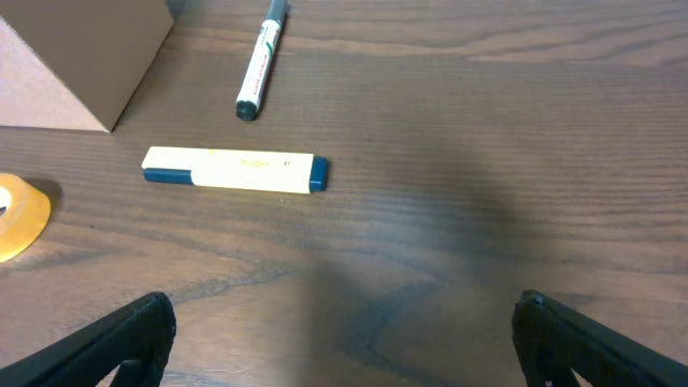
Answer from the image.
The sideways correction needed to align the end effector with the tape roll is 0.19 meters left.
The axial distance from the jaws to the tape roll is 0.11 meters.
